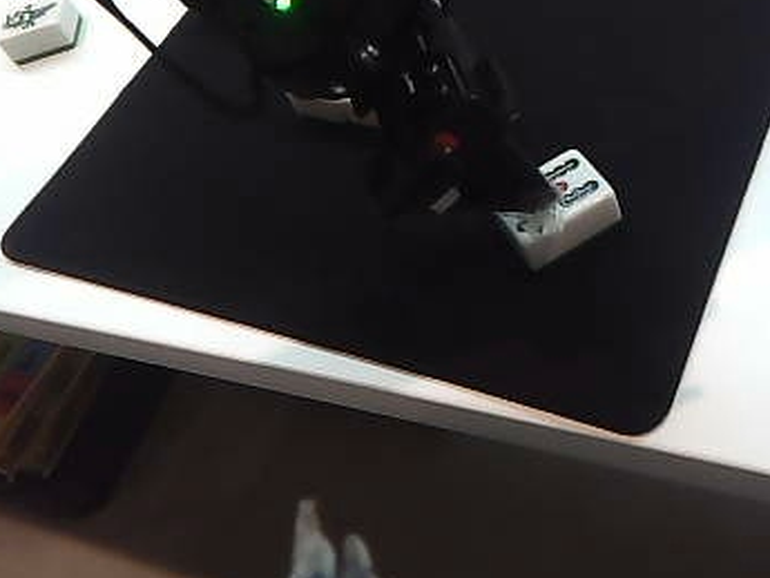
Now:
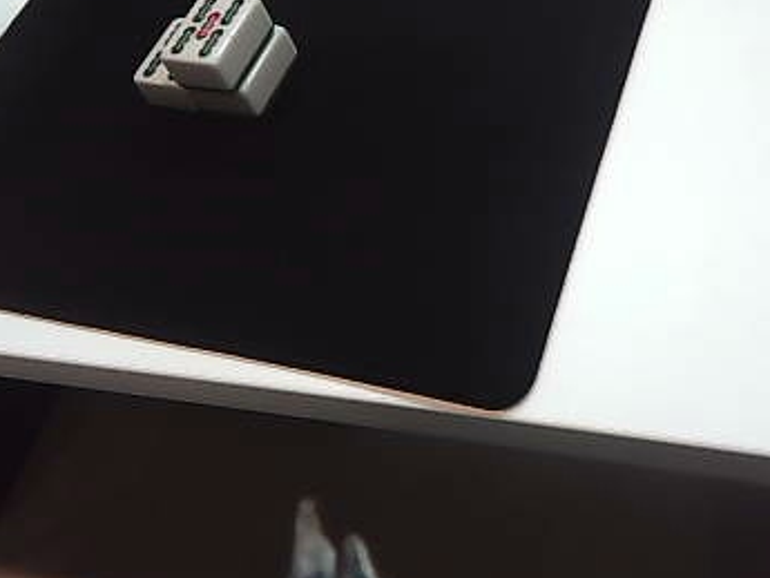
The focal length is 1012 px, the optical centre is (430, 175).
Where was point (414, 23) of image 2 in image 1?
[557, 49]
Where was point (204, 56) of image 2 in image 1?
hidden
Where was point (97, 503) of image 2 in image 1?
[201, 495]
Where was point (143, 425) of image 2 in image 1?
[249, 422]
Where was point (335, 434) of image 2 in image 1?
[435, 448]
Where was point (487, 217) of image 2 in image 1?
[626, 244]
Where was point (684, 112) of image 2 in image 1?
out of view
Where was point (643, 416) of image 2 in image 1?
out of view
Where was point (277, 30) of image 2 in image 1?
hidden
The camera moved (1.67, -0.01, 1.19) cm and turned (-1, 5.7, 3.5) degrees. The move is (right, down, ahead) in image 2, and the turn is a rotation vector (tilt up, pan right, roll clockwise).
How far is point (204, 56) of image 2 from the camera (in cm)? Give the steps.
In image 1: hidden, so can't triangulate
Depth ~ 44.9 cm
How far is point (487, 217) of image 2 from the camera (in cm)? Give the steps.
In image 1: (626, 244)
Lens distortion: small
With the camera's turn undone = (626, 244) rotated by (1, -5.7, -3.5) degrees = (526, 217)
Parallax in x = 526 - 487 = 39 px
Pixels from centre = 526 - 430 = 96 px
Depth = (focal length * move right - pixels from centre * move ahead) / parallax = (1012 * 1.67 - 96 * 1.19) / 39 = (1690.04 - 114.24) / 39 = 1575.8 / 39 = 40.4 cm
